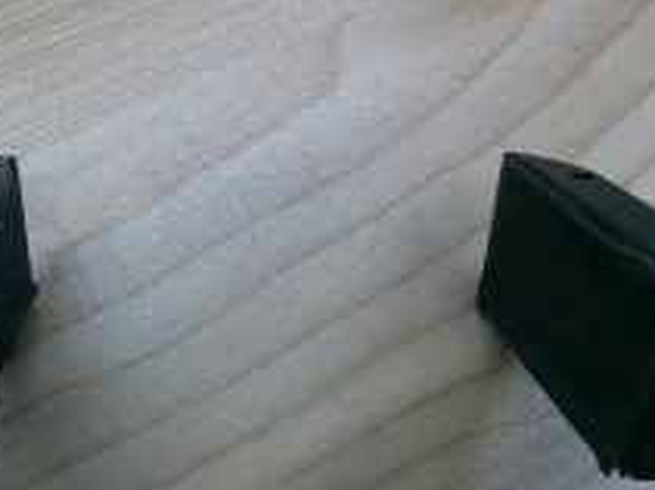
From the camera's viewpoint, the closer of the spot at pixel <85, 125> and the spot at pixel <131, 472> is the spot at pixel <131, 472>.
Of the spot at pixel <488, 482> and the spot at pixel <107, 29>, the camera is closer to the spot at pixel <488, 482>.
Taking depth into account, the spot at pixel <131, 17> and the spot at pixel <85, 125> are 1.1 inches apart.
